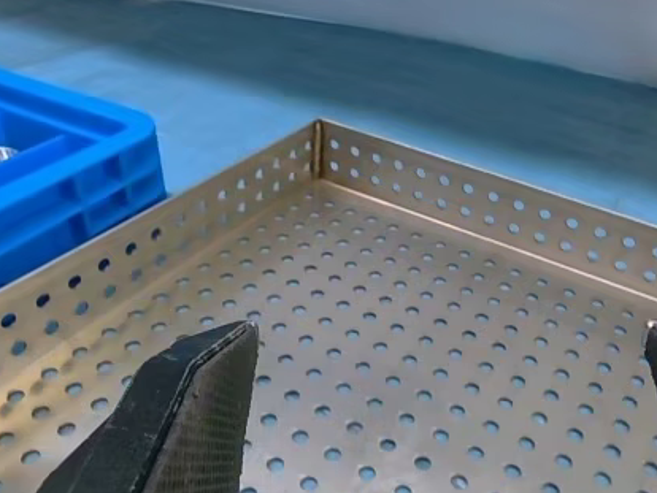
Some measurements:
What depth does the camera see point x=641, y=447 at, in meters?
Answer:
0.227
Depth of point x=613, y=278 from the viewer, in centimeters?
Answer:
30.9
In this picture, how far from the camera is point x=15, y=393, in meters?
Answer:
0.250
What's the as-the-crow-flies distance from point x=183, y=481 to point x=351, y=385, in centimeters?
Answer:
18.8
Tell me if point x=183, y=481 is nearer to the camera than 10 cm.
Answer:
Yes.
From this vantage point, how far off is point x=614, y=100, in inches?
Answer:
19.5
